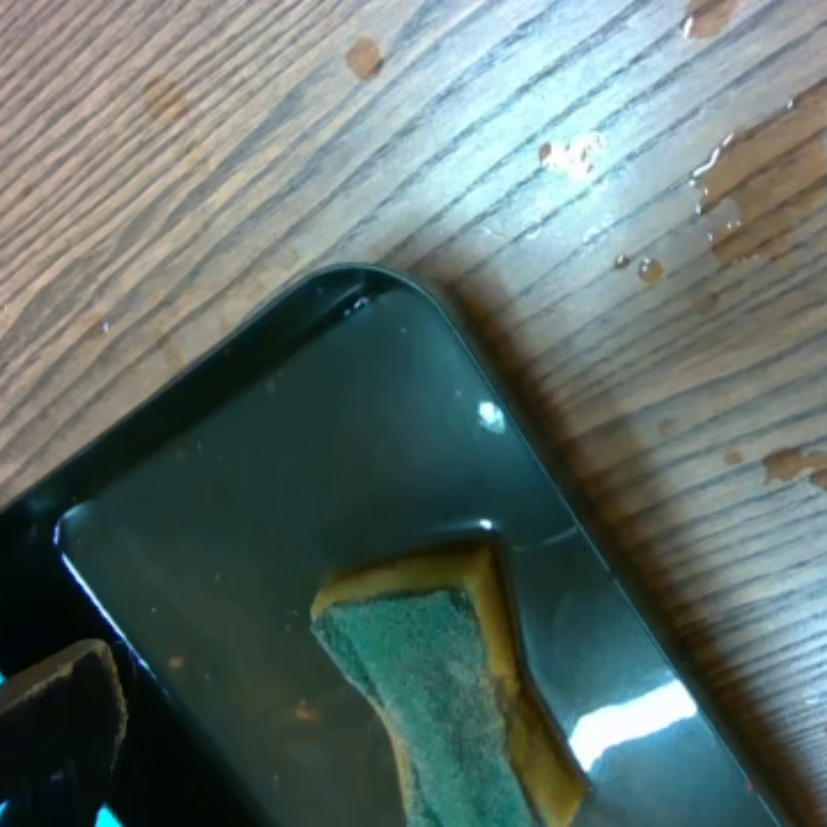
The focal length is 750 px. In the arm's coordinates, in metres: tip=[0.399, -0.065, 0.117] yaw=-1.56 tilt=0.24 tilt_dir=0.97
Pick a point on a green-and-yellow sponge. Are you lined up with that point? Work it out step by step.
Green-and-yellow sponge: pixel (437, 669)
Spot straight below the gripper: (560, 410)
Gap right in the picture ≈ -0.030 m
Gap up in the picture ≈ -0.071 m
Picture right, in the arm's axes = (cos(yaw), sin(yaw)) = (cos(-1.56), sin(-1.56)) = (0.011, -1.000)
Picture up, in the arm's axes = (-sin(yaw), cos(yaw)) = (1.000, 0.011)
Move = gap right · picture right + gap up · picture up = -0.030 · (0.011, -1.000) + (-0.071) · (1.000, 0.011) = (-0.071, 0.029) m
New position = tip + move = (0.399, -0.065) + (-0.071, 0.029) = (0.328, -0.036) m
Length of the move = √((-0.071)² + 0.029²) = 0.077 m
Lined up (within 0.02 m)? 0.077 ≥ 0.02, so no
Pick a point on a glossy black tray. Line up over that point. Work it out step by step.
Glossy black tray: pixel (207, 462)
Spot straight below the gripper: (560, 410)
Gap right in the picture ≈ -0.110 m
Gap up in the picture ≈ -0.024 m
Picture right, in the arm's axes = (cos(yaw), sin(yaw)) = (cos(-1.56), sin(-1.56)) = (0.011, -1.000)
Picture up, in the arm's axes = (-sin(yaw), cos(yaw)) = (1.000, 0.011)
Move = gap right · picture right + gap up · picture up = -0.110 · (0.011, -1.000) + (-0.024) · (1.000, 0.011) = (-0.025, 0.110) m
New position = tip + move = (0.399, -0.065) + (-0.025, 0.110) = (0.374, 0.045) m
Length of the move = √((-0.025)² + 0.110²) = 0.113 m
Already lined up (within 0.02 m)? 0.113 ≥ 0.02, so no
